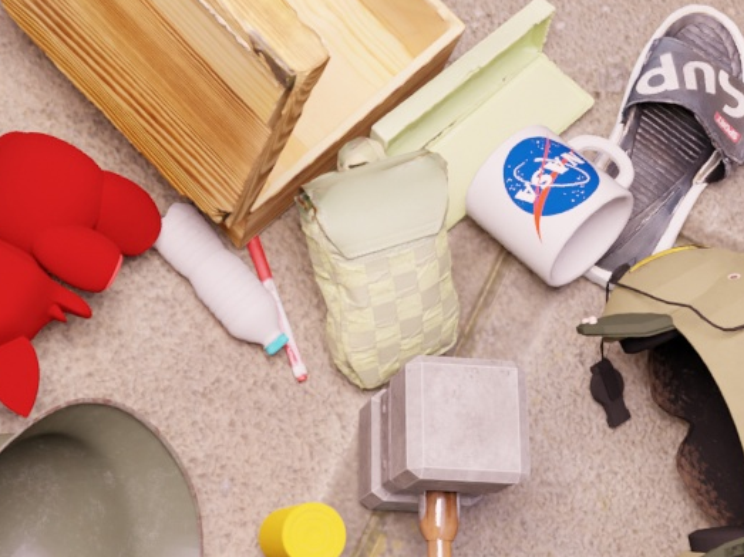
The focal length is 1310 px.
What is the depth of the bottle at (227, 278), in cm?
100.5
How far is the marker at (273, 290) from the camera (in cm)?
102.4
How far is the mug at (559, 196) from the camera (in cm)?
101.0
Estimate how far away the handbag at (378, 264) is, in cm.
98.8
